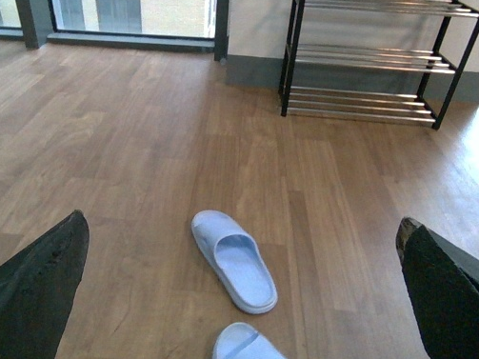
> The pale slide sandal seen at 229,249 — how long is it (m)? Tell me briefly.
Roughly 0.226 m at its longest.
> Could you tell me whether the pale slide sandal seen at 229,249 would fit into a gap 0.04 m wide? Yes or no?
no
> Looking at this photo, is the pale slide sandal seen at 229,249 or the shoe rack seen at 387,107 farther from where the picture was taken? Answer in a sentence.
That would be the shoe rack.
